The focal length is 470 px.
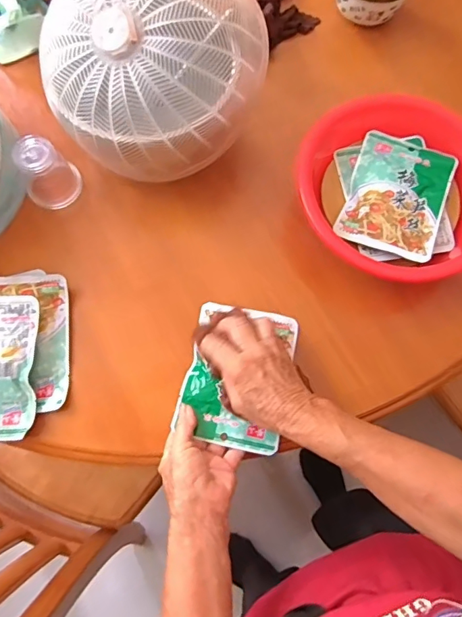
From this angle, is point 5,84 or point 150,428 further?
point 5,84

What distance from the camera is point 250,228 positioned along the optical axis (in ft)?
1.882

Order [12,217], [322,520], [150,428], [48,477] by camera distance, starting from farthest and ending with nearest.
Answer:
[322,520] > [48,477] > [12,217] > [150,428]

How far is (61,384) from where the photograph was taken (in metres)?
0.526

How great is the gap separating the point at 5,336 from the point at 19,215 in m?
0.156

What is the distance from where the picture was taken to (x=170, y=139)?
48.4 cm

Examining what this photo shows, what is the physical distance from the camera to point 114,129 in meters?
0.477

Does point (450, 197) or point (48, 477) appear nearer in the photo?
point (450, 197)

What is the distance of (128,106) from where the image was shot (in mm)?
459

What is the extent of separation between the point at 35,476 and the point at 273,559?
63.2 centimetres

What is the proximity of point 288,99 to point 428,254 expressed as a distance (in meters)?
0.293

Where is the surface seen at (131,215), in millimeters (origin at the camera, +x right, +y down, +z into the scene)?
(-120, -114, 573)

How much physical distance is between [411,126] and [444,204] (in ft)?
0.353

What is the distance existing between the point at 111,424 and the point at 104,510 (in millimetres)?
353

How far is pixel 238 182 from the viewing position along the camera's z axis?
59.0cm

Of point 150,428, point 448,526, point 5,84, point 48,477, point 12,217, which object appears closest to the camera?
point 448,526

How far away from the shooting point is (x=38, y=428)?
0.513m

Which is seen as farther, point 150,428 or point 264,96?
point 264,96

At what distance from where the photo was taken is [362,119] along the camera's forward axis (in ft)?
1.752

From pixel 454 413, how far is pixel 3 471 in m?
0.770

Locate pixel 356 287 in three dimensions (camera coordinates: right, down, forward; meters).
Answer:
(0.151, -0.026, 0.558)

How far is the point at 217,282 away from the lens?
1.820 ft

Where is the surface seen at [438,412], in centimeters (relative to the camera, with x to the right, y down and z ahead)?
(36.4, 18.1, 81.9)
